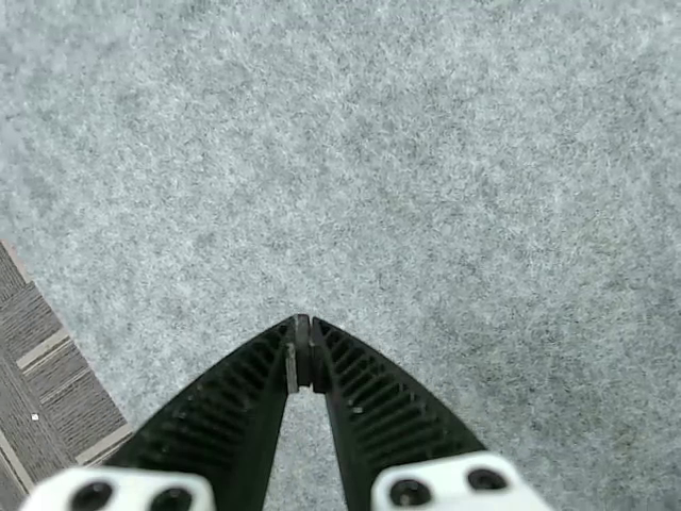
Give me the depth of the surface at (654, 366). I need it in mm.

188 mm

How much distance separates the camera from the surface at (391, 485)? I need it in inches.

2.9 in

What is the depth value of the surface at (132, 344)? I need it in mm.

221 mm

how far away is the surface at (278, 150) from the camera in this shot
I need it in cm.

20.7 cm

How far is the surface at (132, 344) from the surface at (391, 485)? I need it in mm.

177 mm

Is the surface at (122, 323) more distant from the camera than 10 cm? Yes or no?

Yes

